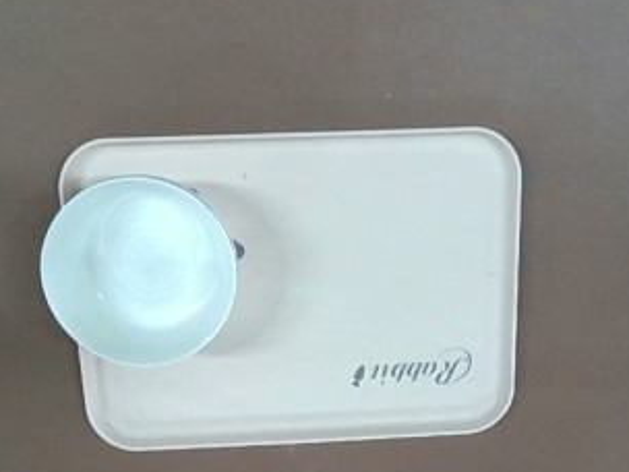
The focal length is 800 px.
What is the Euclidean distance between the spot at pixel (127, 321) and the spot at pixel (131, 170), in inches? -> Estimated: 3.9 in.
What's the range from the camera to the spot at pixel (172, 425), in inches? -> Looks like 22.6 in.
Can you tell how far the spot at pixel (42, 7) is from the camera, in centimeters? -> 52.2 cm.
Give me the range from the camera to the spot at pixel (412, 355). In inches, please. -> It's about 22.5 in away.
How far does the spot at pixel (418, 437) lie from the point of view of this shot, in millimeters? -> About 584 mm.
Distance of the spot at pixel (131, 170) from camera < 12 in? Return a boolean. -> False
